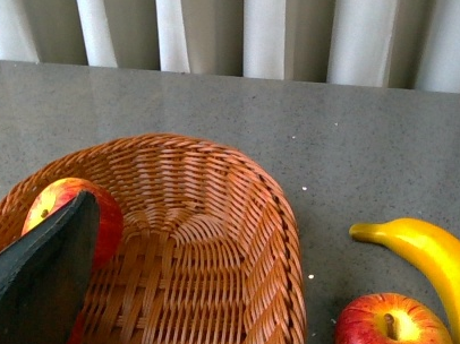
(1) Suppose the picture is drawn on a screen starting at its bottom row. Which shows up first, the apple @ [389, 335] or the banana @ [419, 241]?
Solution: the apple
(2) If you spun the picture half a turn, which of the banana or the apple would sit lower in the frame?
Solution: the banana
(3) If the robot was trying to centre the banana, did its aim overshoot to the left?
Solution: yes
